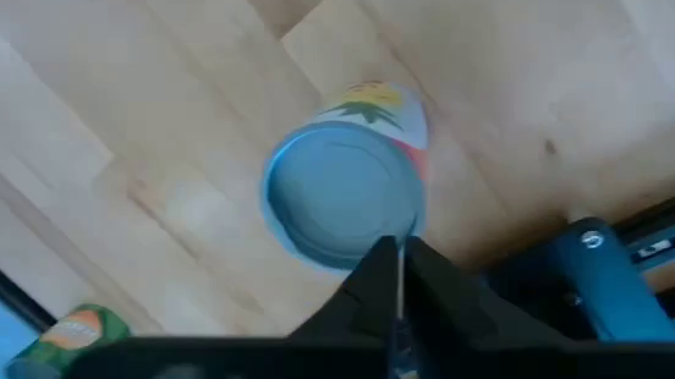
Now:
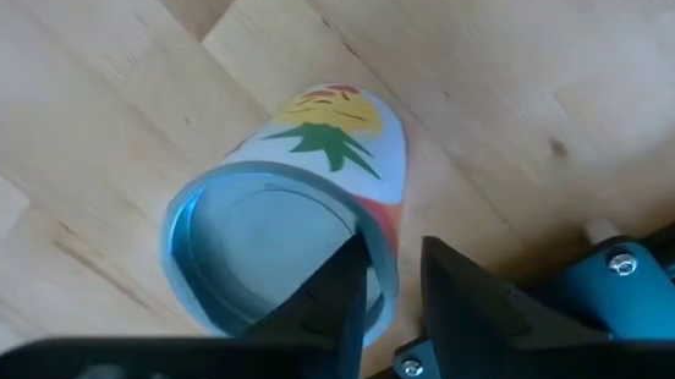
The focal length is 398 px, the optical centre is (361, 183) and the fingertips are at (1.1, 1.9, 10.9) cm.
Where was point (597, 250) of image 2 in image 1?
[572, 226]
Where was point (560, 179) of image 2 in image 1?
[549, 171]
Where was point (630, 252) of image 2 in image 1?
[598, 229]
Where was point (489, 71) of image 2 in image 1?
[500, 82]
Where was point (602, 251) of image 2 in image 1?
[576, 227]
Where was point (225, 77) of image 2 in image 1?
[294, 68]
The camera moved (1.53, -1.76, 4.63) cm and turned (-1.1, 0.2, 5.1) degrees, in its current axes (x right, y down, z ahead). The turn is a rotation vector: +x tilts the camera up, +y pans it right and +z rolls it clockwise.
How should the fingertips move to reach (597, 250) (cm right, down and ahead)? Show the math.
Same point in image 1: (572, 226)
Lens distortion: small
Without the rotation = (572, 226) rotated by (1.1, -0.2, -5.1) degrees = (573, 199)
Parallax in y = 199 - 250 = -51 px
Pixels from centre = 199 - 183 = 16 px
Depth = (focal length * move down - pixels from centre * move ahead) / parallax = (398 * (-1.76) - 16 * 4.63) / (-51) = (-700.48 - 74.08) / (-51) = -774.56 / (-51) = 15.2 cm
Right of the camera = (x - centre x) * depth / focal length = (597 - 361) * 15.2 / 398 = 9.0 cm
Down from the camera = (y - centre y) * depth / focal length = (250 - 183) * 15.2 / 398 = 2.6 cm
From the fingertips = (right, down, depth) - fingertips = (9.0, 2.6, 15.2) - (1.1, 1.9, 10.9) = (7.9, 0.7, 4.3) cm
Would the fingertips close on that exact spot? no
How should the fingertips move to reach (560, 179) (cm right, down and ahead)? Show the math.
Same point in image 1: (549, 171)
Lens distortion: small
Without the rotation = (549, 171) rotated by (1.1, -0.2, -5.1) degrees = (545, 147)
Parallax in y = 147 - 179 = -32 px
Pixels from centre = 147 - 183 = -36 px
Depth = (focal length * move down - pixels from centre * move ahead) / parallax = (398 * (-1.76) - (-36) * 4.63) / (-32) = (-700.48 - (-166.68)) / (-32) = -533.8 / (-32) = 16.7 cm
Right of the camera = (x - centre x) * depth / focal length = (560 - 361) * 16.7 / 398 = 8.3 cm
Down from the camera = (y - centre y) * depth / focal length = (179 - 183) * 16.7 / 398 = -0.2 cm
From the fingertips = (right, down, depth) - fingertips = (8.3, -0.2, 16.7) - (1.1, 1.9, 10.9) = (7.2, -2.1, 5.8) cm
Would the fingertips close on that exact spot? no
